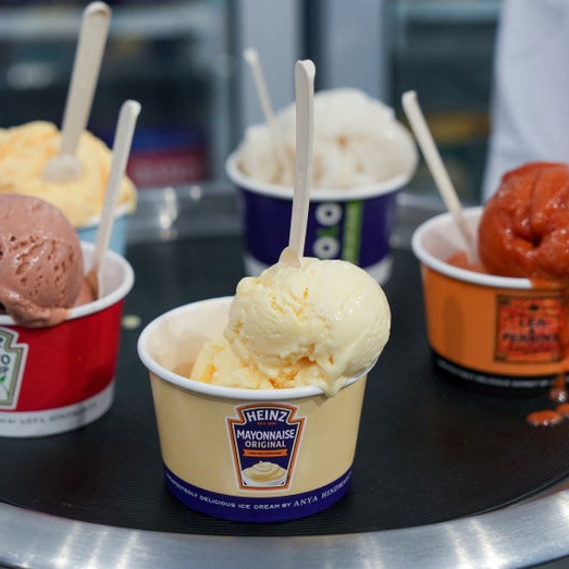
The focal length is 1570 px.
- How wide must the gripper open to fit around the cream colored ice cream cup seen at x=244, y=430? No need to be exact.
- 10 centimetres
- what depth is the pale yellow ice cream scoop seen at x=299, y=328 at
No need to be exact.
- 58 centimetres
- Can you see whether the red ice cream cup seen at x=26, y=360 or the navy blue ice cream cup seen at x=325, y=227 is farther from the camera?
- the navy blue ice cream cup
